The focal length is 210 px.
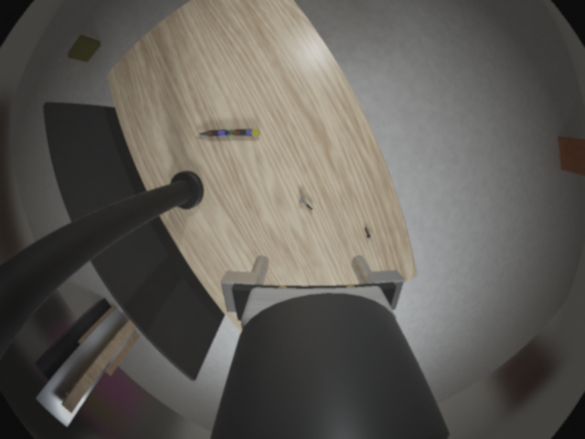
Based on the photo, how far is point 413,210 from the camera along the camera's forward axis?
114.5 cm

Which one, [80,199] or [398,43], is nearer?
[80,199]

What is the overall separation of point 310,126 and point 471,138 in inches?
51.97

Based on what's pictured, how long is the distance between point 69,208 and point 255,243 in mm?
513

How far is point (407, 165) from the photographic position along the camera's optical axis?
1.07 m

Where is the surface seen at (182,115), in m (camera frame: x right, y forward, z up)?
(-0.254, 0.400, 0.239)

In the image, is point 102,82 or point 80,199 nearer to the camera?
point 80,199

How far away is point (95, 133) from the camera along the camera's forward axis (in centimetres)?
43.9

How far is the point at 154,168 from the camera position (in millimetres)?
442

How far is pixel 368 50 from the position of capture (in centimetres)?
87.5

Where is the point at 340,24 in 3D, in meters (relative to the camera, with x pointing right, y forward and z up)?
(0.279, 0.829, 1.134)

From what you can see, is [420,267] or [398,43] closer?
[398,43]

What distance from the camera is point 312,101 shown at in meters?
0.38

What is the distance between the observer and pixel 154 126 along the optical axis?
0.41 metres

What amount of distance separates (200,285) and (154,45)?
0.82 meters

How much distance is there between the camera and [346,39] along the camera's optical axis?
0.86 m

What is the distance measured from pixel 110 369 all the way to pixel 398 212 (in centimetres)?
271.6
